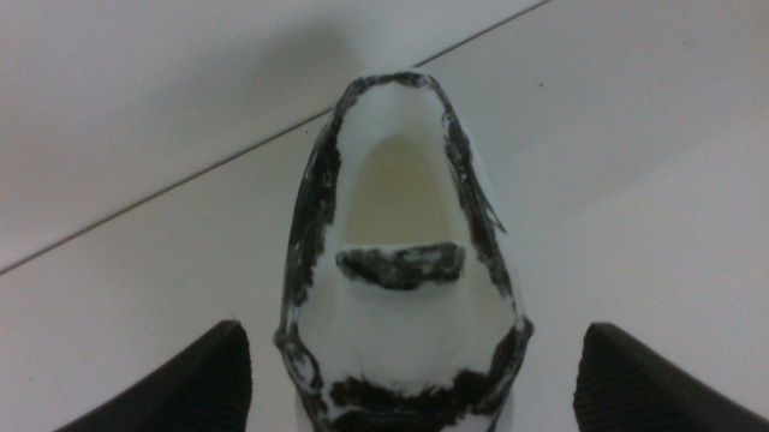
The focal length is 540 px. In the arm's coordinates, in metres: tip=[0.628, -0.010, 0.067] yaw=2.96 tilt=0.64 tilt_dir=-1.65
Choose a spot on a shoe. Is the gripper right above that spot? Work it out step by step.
Shoe: at (403, 259)
Going straight down, the gripper lands at: (414, 359)
Error right in the picture ≈ -0.001 m
Error up in the picture ≈ 0.017 m
Picture right, in the arm's axes = (cos(yaw), sin(yaw)) = (cos(2.96), sin(2.96)) = (-0.984, 0.181)
Picture up, in the arm's axes = (-sin(yaw), cos(yaw)) = (-0.181, -0.984)
Move = error right × picture right + error up × picture up = -0.001 × (-0.984, 0.181) + 0.017 × (-0.181, -0.984) = (-0.002, -0.017) m
New position = tip + move = (0.628, -0.010) + (-0.002, -0.017) = (0.626, -0.027) m
Distance to move = √((-0.002)² + (-0.017)²) = 0.017 m
Lined up (within 0.02 m)? 0.017 < 0.02, so yes
